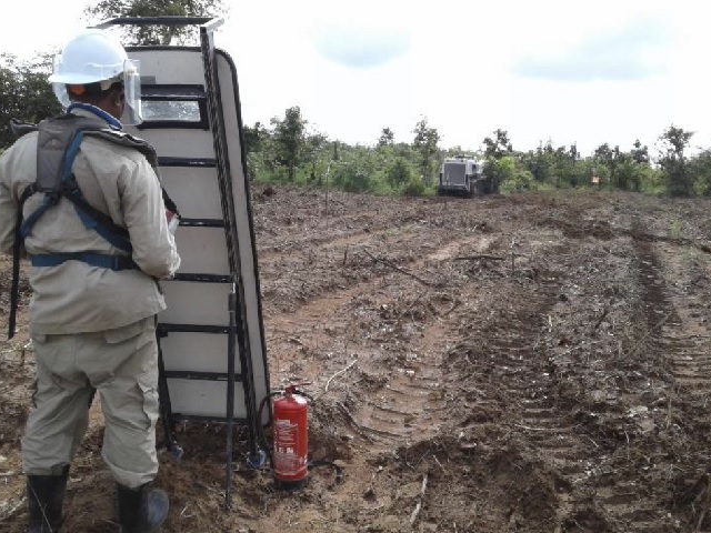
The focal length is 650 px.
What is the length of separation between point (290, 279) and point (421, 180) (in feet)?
64.7

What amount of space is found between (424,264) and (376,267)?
0.89 m

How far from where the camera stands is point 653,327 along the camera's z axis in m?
7.45

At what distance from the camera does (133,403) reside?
2906 millimetres

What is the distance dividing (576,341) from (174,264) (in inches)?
192

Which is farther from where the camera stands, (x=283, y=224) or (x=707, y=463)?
(x=283, y=224)

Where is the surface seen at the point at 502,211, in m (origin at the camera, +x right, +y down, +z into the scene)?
(4.42, -1.65, 19.65)

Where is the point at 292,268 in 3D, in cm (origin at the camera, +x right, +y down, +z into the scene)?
(-98, 3, 1022)

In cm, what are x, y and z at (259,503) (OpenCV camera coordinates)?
(-54, 133, 367)

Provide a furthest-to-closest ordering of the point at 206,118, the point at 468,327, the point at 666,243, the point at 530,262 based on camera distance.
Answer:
the point at 666,243 > the point at 530,262 > the point at 468,327 > the point at 206,118

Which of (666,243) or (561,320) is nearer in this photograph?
(561,320)

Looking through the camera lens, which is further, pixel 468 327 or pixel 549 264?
pixel 549 264

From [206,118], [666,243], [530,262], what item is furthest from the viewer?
[666,243]

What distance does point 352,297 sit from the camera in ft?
28.5

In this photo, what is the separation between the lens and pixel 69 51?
269 cm

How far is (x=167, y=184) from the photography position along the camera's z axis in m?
3.48

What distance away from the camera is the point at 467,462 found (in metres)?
4.26

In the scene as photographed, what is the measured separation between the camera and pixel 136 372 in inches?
114

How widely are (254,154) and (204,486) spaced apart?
26.6 meters

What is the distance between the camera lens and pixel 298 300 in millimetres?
8260

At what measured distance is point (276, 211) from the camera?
18.0 meters

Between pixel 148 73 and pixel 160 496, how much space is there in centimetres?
213

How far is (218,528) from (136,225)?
1682mm
